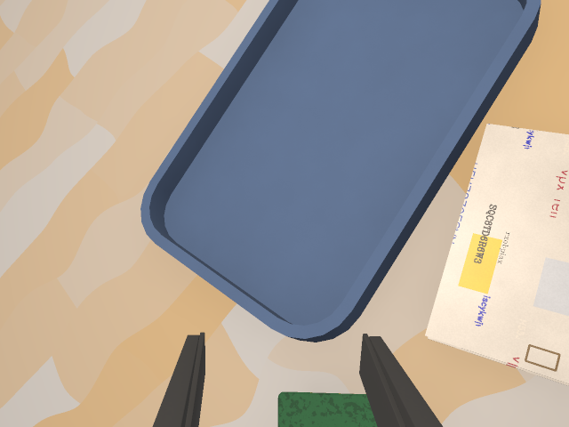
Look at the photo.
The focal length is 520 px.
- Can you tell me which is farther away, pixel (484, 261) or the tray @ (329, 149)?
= tray @ (329, 149)
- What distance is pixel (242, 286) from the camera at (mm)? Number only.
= 342
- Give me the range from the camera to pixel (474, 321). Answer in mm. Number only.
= 277
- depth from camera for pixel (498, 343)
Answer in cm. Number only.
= 27.0
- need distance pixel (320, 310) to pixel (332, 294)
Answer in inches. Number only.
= 0.5
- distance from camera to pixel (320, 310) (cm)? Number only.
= 31.9
